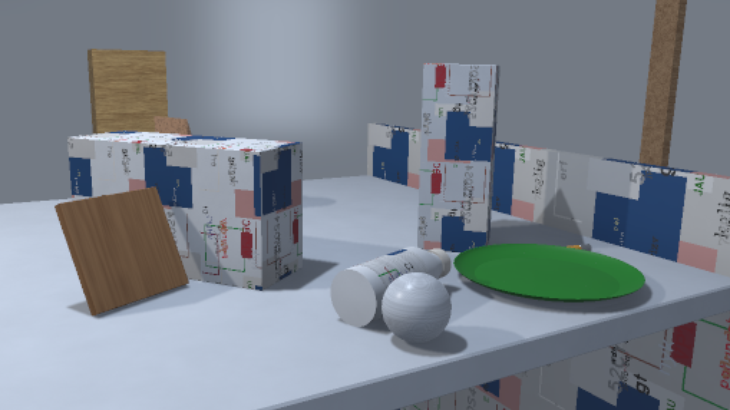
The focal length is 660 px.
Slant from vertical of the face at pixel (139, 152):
0°
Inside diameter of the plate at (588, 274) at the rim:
19.3 centimeters
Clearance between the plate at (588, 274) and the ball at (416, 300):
9.7 centimeters
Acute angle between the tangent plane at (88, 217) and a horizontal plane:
65°
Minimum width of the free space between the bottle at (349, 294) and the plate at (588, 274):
1.5 centimeters
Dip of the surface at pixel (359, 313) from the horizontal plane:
90°
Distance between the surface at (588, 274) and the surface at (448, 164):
20.2 centimeters
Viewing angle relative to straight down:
78°
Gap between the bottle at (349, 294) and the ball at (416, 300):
0.5 centimeters
